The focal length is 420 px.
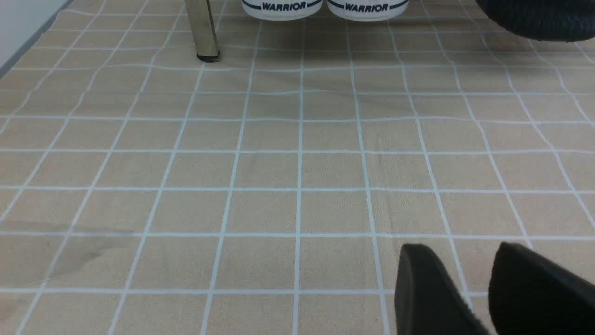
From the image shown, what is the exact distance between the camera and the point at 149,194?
0.31 metres

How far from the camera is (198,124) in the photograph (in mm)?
369

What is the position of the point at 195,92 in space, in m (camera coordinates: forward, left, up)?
(0.405, 0.102, 0.077)

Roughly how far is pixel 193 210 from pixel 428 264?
8.87 inches

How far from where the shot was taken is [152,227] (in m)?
0.29

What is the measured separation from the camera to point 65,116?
376mm

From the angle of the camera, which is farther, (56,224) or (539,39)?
(539,39)

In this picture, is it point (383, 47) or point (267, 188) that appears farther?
point (383, 47)

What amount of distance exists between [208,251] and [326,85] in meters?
0.21

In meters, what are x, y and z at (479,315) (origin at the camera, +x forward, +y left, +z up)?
(0.241, -0.102, -0.081)

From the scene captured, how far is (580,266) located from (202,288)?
0.778 ft

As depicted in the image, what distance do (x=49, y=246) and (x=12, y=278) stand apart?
0.03 metres

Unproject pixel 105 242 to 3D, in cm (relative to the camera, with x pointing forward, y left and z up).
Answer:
(27.8, 12.9, -4.6)

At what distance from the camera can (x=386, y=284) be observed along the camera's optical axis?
25.7 cm

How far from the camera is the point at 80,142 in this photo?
1.149ft

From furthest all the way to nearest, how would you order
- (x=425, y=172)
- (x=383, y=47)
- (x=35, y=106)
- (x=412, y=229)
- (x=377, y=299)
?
1. (x=383, y=47)
2. (x=35, y=106)
3. (x=425, y=172)
4. (x=412, y=229)
5. (x=377, y=299)

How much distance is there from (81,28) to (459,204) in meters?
0.47

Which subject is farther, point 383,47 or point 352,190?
point 383,47

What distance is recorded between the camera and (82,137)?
0.35m

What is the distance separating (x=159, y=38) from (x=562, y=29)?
1.328 feet

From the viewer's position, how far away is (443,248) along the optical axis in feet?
0.91

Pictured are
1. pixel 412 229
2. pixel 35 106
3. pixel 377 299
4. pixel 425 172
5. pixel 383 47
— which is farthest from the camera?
pixel 383 47

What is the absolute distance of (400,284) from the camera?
111mm
